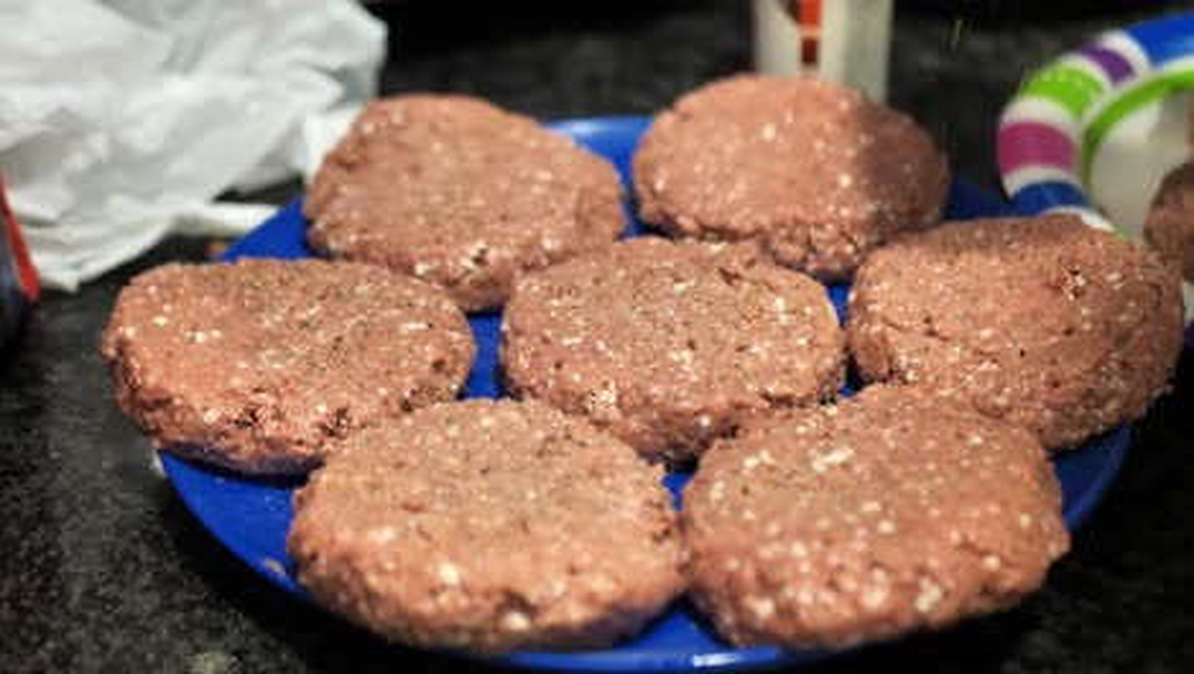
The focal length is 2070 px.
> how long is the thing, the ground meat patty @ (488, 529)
My estimate is 0.098 meters.
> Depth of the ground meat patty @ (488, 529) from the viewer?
The camera is 0.528 meters from the ground meat patty @ (488, 529).
